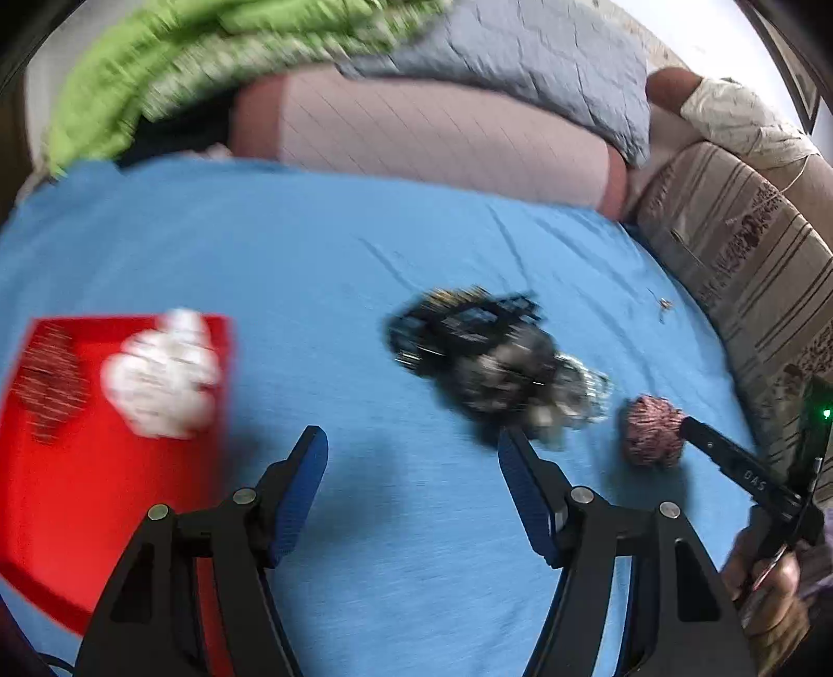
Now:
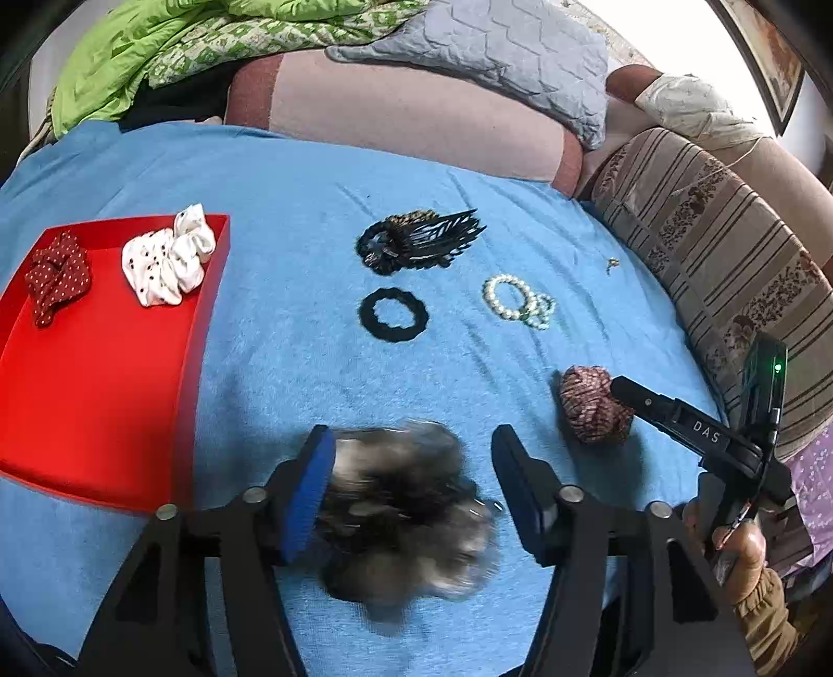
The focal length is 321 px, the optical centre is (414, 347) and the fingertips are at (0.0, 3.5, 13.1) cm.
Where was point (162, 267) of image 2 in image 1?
[156, 394]
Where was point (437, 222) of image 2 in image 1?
[488, 305]
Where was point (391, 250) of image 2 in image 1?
[431, 345]
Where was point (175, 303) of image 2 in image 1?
[176, 437]
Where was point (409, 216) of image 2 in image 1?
[451, 296]
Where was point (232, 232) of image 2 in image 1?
[239, 328]
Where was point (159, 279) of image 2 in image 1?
[154, 408]
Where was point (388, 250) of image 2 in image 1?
[427, 347]
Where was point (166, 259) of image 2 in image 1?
[159, 386]
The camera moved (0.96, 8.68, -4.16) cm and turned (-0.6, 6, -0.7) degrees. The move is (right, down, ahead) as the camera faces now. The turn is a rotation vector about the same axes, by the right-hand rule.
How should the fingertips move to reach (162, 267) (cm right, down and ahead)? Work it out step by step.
Same point in image 1: (156, 394)
Lens distortion: too large to triangulate
Depth by eye ≈ 17.5 cm
Right of the camera ≈ -18.4 cm
Down from the camera ≈ -5.9 cm
From the fingertips = (right, down, depth) - fingertips = (-18.4, -5.9, 17.5) - (0.0, 3.5, 13.1) = (-18.4, -9.4, 4.4) cm
Between the fingers? no
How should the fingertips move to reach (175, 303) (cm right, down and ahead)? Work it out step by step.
Same point in image 1: (176, 437)
Lens distortion: too large to triangulate
Depth by eye ≈ 18.7 cm
Right of the camera ≈ -17.6 cm
Down from the camera ≈ -3.3 cm
From the fingertips = (right, down, depth) - fingertips = (-17.6, -3.3, 18.7) - (0.0, 3.5, 13.1) = (-17.6, -6.8, 5.6) cm
Between the fingers? no
